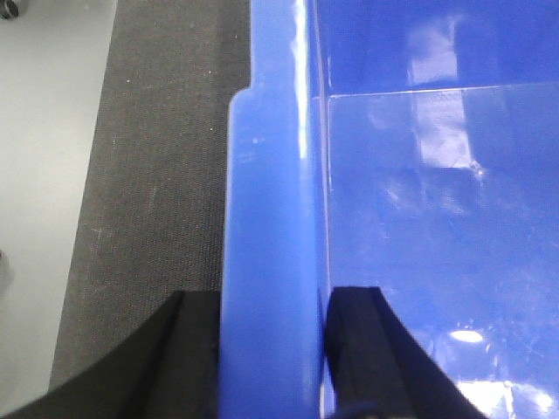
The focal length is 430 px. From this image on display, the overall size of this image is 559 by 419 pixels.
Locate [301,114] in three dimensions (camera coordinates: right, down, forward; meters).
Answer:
(0.008, -0.018, 0.104)

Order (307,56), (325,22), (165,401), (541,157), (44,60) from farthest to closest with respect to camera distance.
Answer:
(44,60) → (541,157) → (325,22) → (307,56) → (165,401)

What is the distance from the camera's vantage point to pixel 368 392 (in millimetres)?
70

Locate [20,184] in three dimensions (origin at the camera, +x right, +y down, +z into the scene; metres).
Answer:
(-0.624, -0.015, 1.098)

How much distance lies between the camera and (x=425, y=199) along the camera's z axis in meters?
0.273

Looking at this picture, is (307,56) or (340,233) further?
(340,233)

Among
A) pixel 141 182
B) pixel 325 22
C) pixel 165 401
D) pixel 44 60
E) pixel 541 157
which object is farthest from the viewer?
pixel 44 60

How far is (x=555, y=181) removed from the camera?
0.262 meters

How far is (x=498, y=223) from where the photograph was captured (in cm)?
26.5

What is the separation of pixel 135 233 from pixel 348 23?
0.200 metres

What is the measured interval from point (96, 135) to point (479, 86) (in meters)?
0.284

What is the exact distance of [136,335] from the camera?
8.6 centimetres

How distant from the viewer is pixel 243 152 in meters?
0.100

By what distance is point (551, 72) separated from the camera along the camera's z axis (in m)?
0.275

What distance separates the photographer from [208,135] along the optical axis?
1.077 ft

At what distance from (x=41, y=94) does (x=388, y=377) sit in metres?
1.311

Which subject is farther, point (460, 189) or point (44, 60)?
point (44, 60)

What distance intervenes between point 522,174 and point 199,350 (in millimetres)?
261

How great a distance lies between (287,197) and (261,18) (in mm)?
51

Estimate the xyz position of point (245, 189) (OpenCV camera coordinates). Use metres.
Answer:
(-0.005, 0.000, 0.097)

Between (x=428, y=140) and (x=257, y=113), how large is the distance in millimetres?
213

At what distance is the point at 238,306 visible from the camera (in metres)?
0.090

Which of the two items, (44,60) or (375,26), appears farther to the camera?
(44,60)
